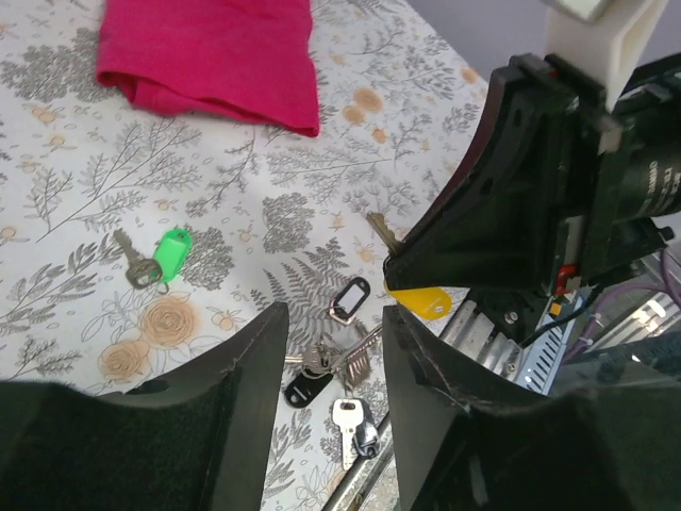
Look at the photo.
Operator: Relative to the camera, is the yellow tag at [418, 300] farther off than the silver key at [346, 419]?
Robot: no
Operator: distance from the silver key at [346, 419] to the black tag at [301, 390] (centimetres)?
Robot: 4.5 cm
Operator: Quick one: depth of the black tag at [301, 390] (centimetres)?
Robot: 33.3 cm
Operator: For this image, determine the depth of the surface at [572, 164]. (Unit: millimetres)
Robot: 171 mm
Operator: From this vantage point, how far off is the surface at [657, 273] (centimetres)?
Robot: 67.6 cm
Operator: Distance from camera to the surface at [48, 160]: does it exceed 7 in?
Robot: yes
